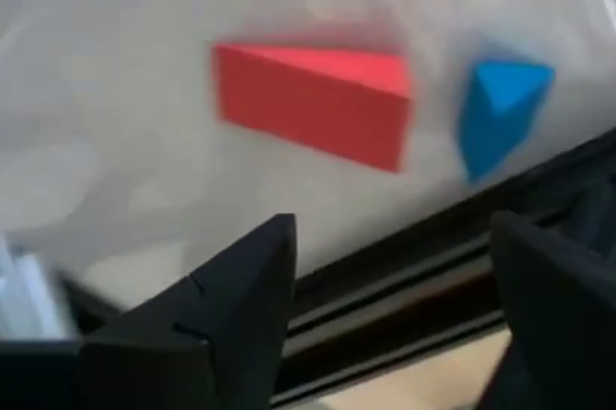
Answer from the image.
1. Which way in the image should the small blue block at column 507, row 83 be dragged so it ends up nearer the red block at column 326, row 97, right or left?
1: right
2: left
2
2. If someone who confuses left with right were asked to point at the object on the left here, which would they point at, the red block at column 326, row 97 or the small blue block at column 507, row 83?
1: the red block
2: the small blue block
2
